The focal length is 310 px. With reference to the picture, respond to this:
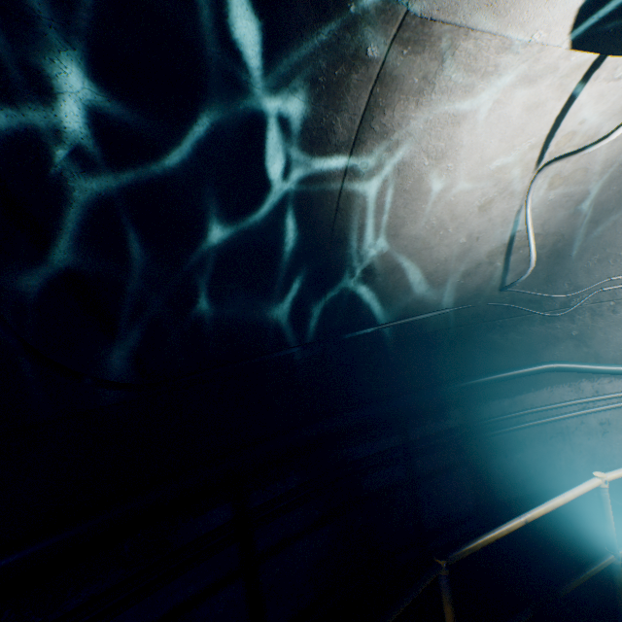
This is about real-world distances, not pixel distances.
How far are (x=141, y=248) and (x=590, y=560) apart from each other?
451cm

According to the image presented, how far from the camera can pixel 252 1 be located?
115cm

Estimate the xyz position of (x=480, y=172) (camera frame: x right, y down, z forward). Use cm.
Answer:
(133, -109, 245)

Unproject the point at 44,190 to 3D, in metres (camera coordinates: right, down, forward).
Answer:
(-1.15, -0.52, 1.34)

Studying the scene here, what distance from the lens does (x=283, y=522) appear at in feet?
8.50

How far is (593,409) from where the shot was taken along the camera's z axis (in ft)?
11.6

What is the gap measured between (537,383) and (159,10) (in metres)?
4.47

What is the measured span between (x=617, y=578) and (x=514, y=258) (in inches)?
102

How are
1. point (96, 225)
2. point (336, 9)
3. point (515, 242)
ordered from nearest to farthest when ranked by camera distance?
point (336, 9) → point (96, 225) → point (515, 242)

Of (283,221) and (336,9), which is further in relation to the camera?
(283,221)

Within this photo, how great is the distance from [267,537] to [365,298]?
2.15 m

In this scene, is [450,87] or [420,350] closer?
[450,87]

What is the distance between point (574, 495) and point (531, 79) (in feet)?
8.45

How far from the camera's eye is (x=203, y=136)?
4.93 ft

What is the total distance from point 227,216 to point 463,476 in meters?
3.58

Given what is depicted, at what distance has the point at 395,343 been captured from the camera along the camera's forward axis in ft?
10.2

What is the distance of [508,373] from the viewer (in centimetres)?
343

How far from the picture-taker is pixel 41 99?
1.15m

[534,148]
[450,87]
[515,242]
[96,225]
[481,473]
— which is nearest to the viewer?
[96,225]

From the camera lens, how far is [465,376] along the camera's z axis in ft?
11.3

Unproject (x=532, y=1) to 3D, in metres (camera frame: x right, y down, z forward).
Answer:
(0.92, -1.29, 1.30)

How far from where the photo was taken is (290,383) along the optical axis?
105 inches

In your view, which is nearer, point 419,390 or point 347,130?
point 347,130
